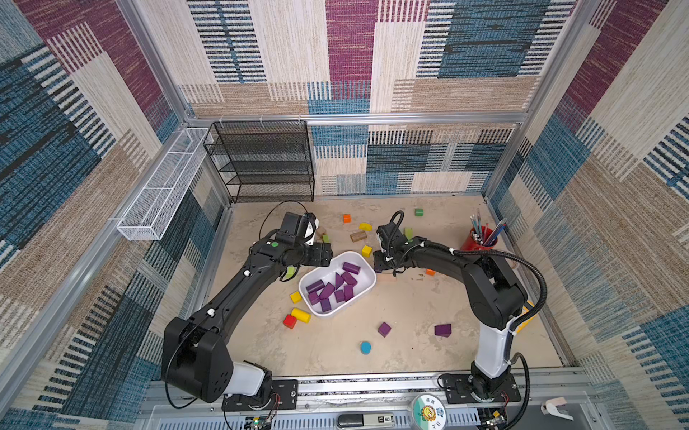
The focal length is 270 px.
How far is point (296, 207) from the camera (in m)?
1.209
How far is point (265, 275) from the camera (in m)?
0.534
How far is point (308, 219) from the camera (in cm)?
67.6
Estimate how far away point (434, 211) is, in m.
1.179
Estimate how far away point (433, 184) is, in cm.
123.9
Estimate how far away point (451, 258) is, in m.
0.594
